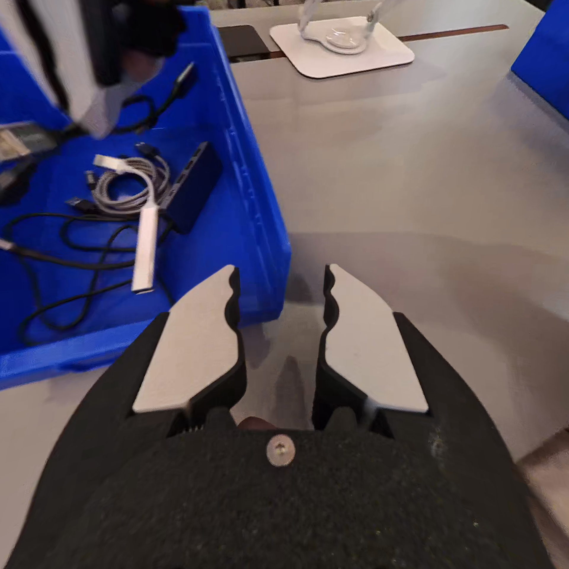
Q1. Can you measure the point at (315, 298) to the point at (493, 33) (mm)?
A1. 716 millimeters

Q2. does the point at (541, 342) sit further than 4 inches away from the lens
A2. yep

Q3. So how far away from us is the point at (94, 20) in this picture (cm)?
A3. 9.6 centimeters

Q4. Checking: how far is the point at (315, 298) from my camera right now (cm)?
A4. 22.6 centimeters

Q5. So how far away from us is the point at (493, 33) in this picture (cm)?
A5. 49.1 centimeters

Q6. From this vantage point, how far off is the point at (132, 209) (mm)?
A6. 237 millimeters

